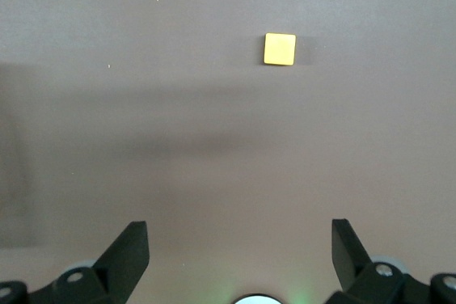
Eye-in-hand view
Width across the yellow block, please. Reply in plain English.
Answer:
A gripper closing on the yellow block needs an opening of about 0.051 metres.
